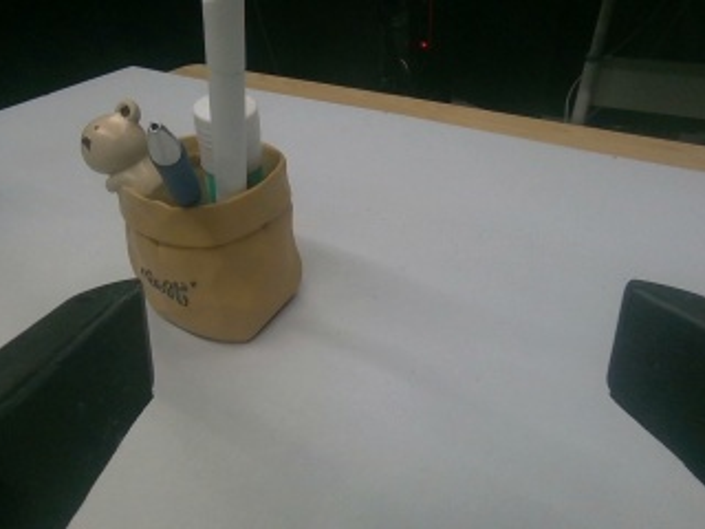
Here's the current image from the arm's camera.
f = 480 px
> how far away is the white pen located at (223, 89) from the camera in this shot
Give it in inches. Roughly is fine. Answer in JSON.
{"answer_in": 6}
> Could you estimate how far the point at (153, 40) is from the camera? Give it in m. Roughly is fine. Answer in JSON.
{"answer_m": 1.24}
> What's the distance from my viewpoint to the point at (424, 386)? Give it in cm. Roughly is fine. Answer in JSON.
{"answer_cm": 21}
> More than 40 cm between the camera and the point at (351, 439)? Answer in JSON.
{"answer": false}
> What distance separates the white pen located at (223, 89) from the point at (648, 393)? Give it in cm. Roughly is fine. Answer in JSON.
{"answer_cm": 14}
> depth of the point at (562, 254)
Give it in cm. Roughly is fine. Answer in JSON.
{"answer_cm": 27}
